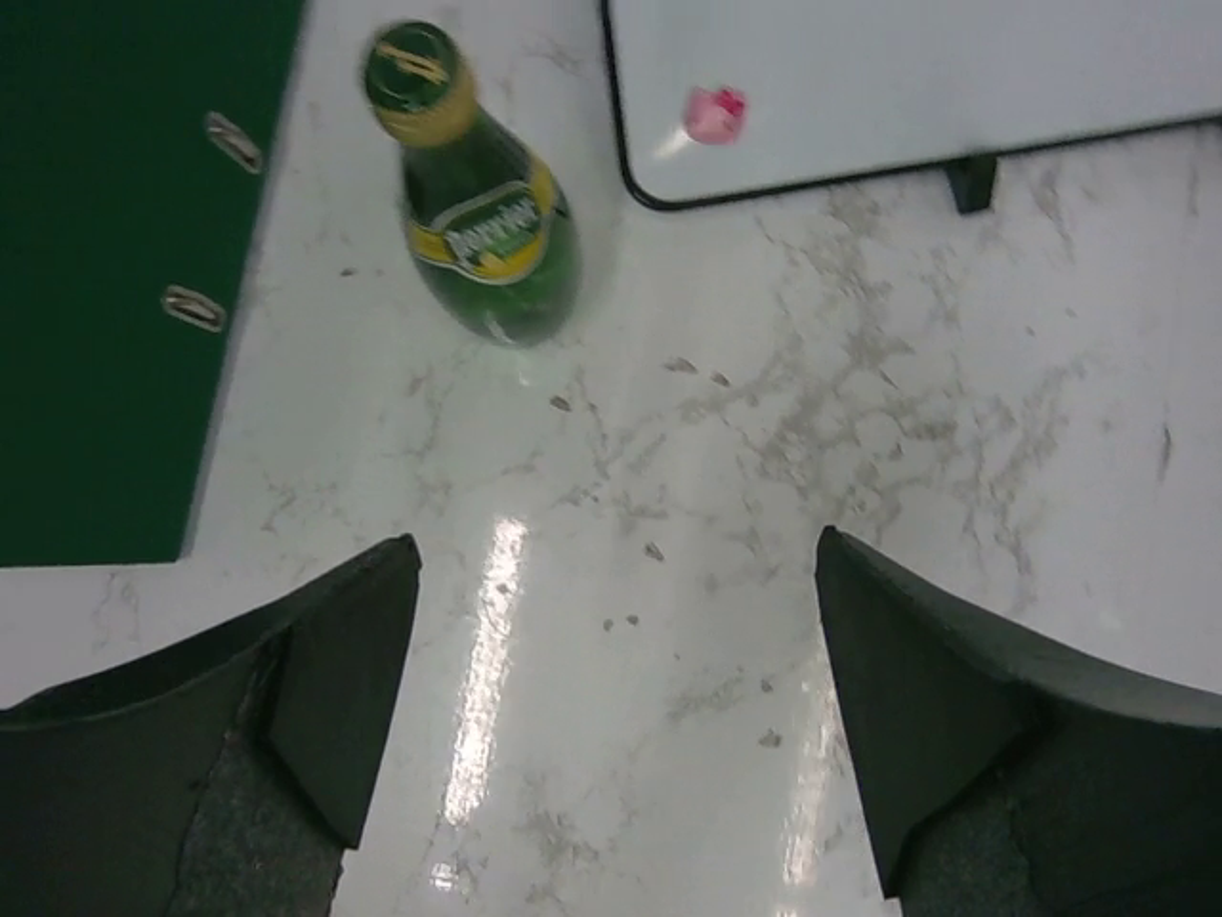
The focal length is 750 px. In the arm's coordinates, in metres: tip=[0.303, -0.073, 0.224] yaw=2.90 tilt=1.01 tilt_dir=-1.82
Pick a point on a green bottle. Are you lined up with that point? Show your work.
Green bottle: at (485, 209)
Where the gripper would land if lowered vertically: (618, 560)
Error right in the picture ≈ -0.041 m
Error up in the picture ≈ 0.110 m
Picture right, in the arm's axes = (cos(yaw), sin(yaw)) = (cos(2.90), sin(2.90)) = (-0.971, 0.239)
Picture up, in the arm's axes = (-sin(yaw), cos(yaw)) = (-0.239, -0.971)
Move = error right × picture right + error up × picture up = -0.041 × (-0.971, 0.239) + 0.110 × (-0.239, -0.971) = (0.014, -0.117) m
Target = tip + move = (0.303, -0.073) + (0.014, -0.117) = (0.317, -0.190) m
Distance to move = √(0.014² + (-0.117)²) = 0.118 m
Lined up (within 0.02 m)? 0.118 ≥ 0.02, so no
